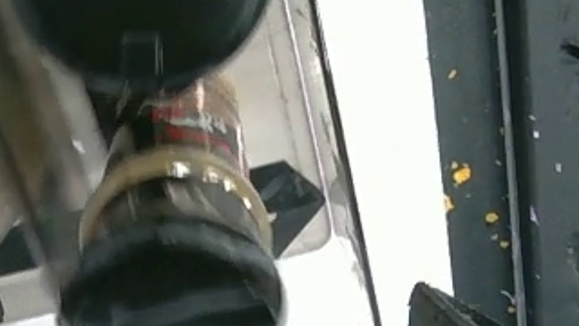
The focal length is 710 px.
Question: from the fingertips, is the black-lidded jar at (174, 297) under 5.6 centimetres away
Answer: yes

